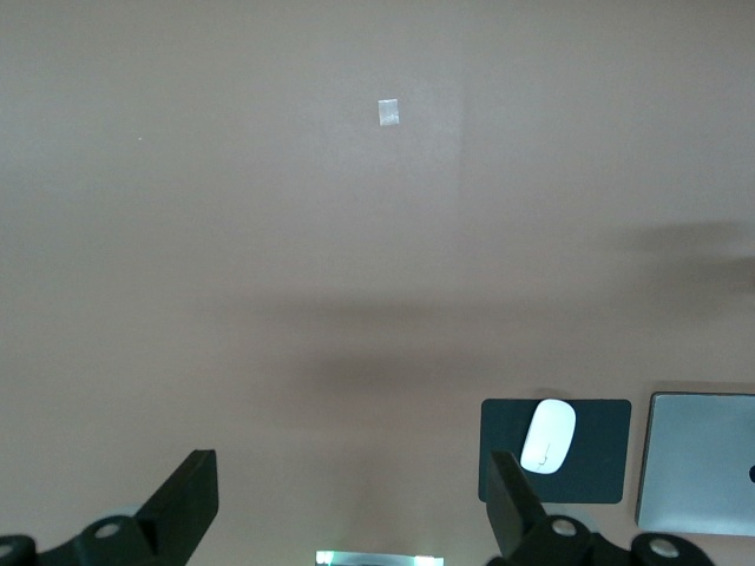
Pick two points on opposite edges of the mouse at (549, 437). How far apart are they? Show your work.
Physical size ≈ 5.9 cm
Edge pixels: (528, 430), (569, 444)
Size in the image = √((569 - 528)² + (444 - 430)²) = 43 px
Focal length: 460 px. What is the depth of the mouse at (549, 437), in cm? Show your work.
Distance from the camera = focal length × physical size / size in the image = 460 × 5.9 / 43 = 63.1 cm
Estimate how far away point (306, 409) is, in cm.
65.2
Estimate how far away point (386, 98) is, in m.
0.566
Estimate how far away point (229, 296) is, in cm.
62.5
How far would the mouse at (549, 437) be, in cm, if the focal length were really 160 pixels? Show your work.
Distance from the camera = focal length × physical size / size in the image = 160 × 5.9 / 43 = 22.0 cm
